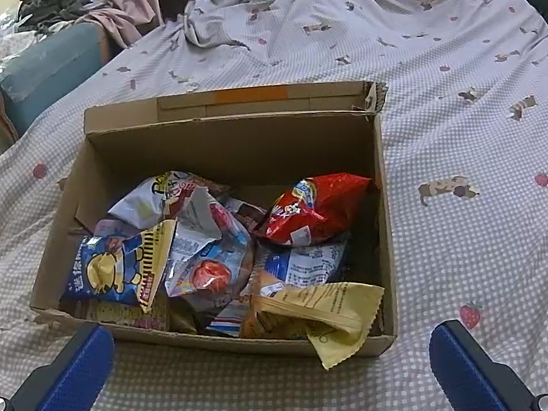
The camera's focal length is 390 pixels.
the red snack bag est. width (mm) = 55
Euclidean distance the cardboard box @ (x=260, y=138) to the red snack bag @ (x=316, y=209) (mm) = 94
greater camera distance (the cardboard box @ (x=260, y=138), the red snack bag) = cardboard box
